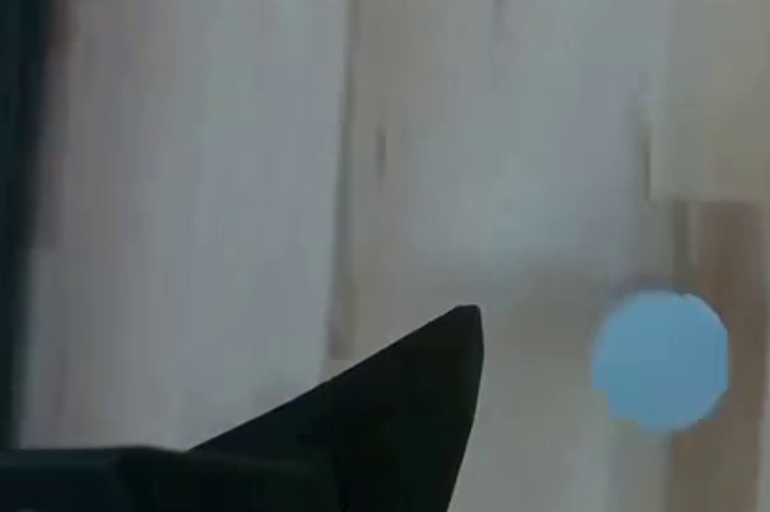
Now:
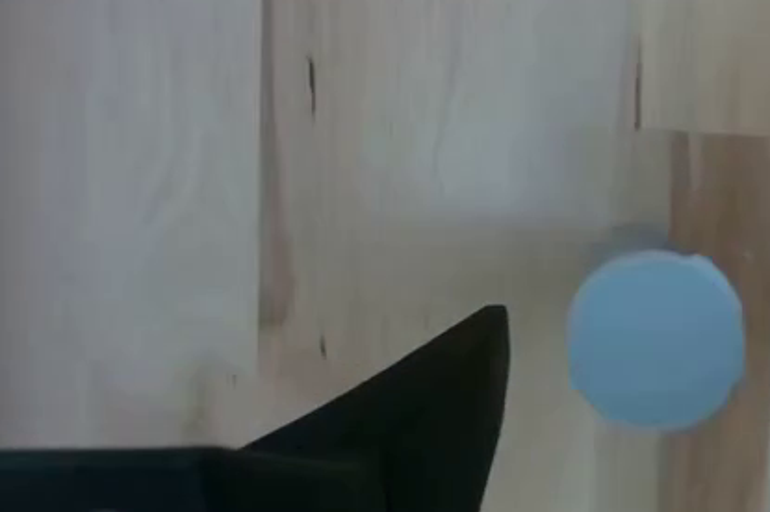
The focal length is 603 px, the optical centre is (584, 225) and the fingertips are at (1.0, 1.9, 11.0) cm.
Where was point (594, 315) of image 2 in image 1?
[609, 341]
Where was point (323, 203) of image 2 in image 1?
[384, 249]
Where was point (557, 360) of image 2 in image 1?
[577, 381]
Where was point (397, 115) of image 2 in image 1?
[449, 181]
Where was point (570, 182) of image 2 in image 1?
[589, 238]
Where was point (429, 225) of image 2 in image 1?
[470, 268]
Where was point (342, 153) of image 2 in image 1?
[402, 209]
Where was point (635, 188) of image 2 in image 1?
[643, 244]
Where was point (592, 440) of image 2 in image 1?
[606, 439]
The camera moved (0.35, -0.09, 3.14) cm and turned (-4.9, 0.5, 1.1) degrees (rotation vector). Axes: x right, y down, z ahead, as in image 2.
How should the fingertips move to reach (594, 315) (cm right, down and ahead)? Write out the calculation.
In image 1: (609, 341)
Lens distortion: small
Without the rotation = (609, 341) rotated by (4.9, -0.5, -1.1) degrees = (605, 288)
Disparity in y = 288 − 315 = -27 px
Pixels from centre = 288 − 225 = 63 px
Depth = (focal length × move down − pixels from centre × move ahead) ÷ disparity = (603 × (-0.09) − 63 × 3.14) ÷ (-27) = (-54.27 − 197.82) ÷ (-27) = -252.09 ÷ (-27) = 9.3 cm
Right of the camera = (x − centre x) × depth ÷ focal length = (594 − 584) × 9.3 ÷ 603 = 0.2 cm
Down from the camera = (y − centre y) × depth ÷ focal length = (315 − 225) × 9.3 ÷ 603 = 1.4 cm
From the fingertips = (right, down, depth) − fingertips = (0.2, 1.4, 9.3) − (1.0, 1.9, 11.0) = (-0.8, -0.5, -1.7) cm
Is that point where the fingertips would close? maybe
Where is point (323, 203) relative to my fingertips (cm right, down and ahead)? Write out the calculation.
In image 1: (384, 249)
Lens distortion: small
Without the rotation = (384, 249) rotated by (4.9, -0.5, -1.1) degrees = (378, 201)
Disparity in x = 378 − 323 = 55 px
Pixels from centre = 378 − 584 = -206 px
Depth = (focal length × move right − pixels from centre × move ahead) ÷ disparity = (603 × 0.35 − (-206) × 3.14) ÷ 55 = (211.05 − (-646.84)) ÷ 55 = 857.89 ÷ 55 = 15.6 cm
Right of the camera = (x − centre x) × depth ÷ focal length = (323 − 584) × 15.6 ÷ 603 = -6.8 cm
Down from the camera = (y − centre y) × depth ÷ focal length = (203 − 225) × 15.6 ÷ 603 = -0.6 cm
From the fingertips = (right, down, depth) − fingertips = (-6.8, -0.6, 15.6) − (1.0, 1.9, 11.0) = (-7.8, -2.5, 4.6) cm
Is that point where the fingertips would close? no
